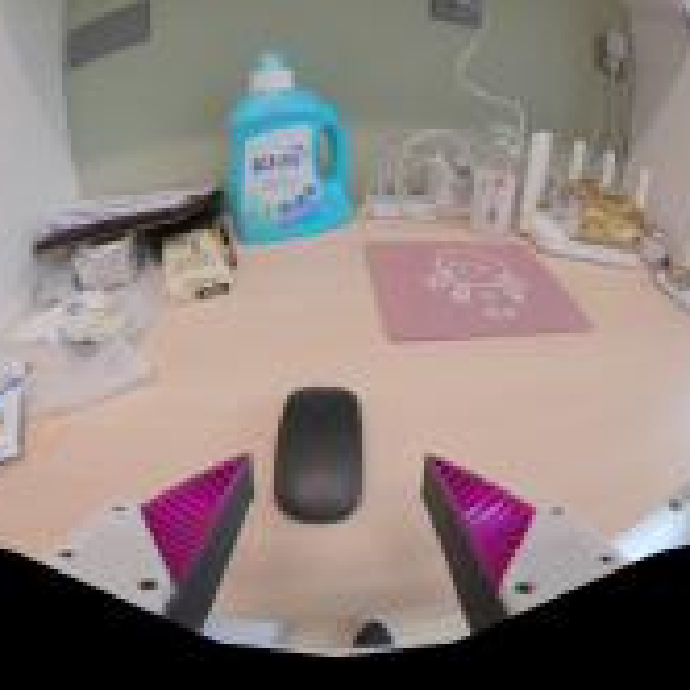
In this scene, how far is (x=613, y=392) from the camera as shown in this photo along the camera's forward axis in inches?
11.31

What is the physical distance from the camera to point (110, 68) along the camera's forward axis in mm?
373

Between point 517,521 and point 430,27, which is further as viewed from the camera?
point 430,27

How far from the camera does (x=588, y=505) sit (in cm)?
20.7

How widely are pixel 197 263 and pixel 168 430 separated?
217 millimetres

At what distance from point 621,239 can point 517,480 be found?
47.9 cm

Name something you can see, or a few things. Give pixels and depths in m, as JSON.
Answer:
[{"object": "pink mouse mat", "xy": [480, 288], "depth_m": 0.415}, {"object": "blue detergent bottle", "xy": [280, 155], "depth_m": 0.428}, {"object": "light wooden desk", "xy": [496, 405], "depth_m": 0.286}, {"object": "black computer mouse", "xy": [317, 450], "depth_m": 0.228}]

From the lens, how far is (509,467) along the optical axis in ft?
0.789

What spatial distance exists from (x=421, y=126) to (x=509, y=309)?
365 millimetres

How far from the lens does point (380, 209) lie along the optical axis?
558mm

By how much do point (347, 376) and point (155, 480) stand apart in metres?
0.180

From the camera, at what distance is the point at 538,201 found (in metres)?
0.569

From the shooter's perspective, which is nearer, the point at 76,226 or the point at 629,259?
the point at 76,226

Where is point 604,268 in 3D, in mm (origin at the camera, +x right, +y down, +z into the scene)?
(432, -121, 478)

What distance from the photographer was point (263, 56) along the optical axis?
349 millimetres

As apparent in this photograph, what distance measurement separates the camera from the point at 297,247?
1.617 ft

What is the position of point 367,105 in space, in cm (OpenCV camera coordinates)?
(4.0, -38.9, 50.1)

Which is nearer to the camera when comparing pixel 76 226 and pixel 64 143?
pixel 76 226
